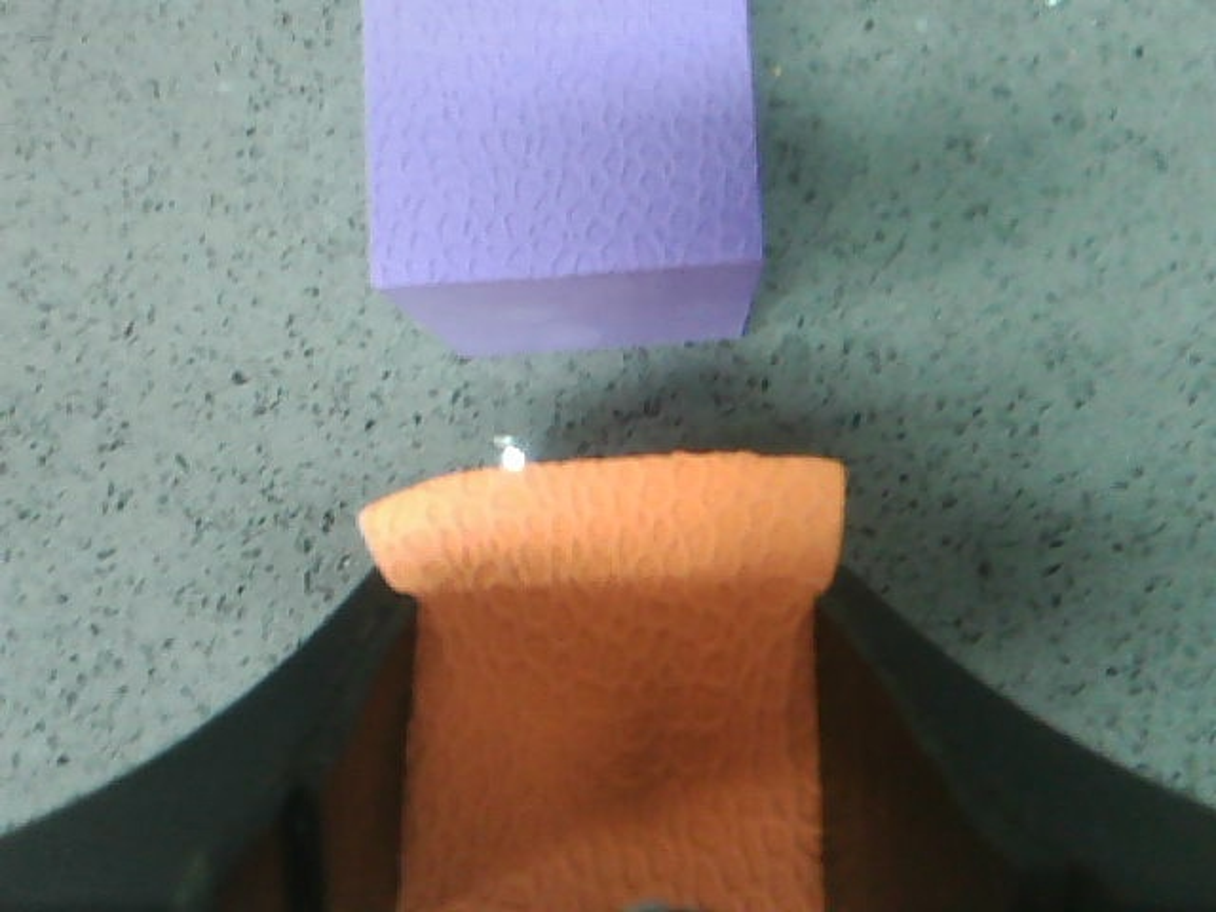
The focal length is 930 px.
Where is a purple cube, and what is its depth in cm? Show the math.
Position in the image: (563, 185)
Edge pixels: (370, 179), (757, 167)
Size in pixels = sqrt((757 - 370)**2 + (179 - 167)**2) = 387 px
Actual size ~ 6.0 cm
Depth = focal length * actual size / size in pixels = 930 * 6.0 / 387 = 14.4 cm
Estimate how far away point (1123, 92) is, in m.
0.19
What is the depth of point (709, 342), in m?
0.20
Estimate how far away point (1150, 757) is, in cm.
18.0
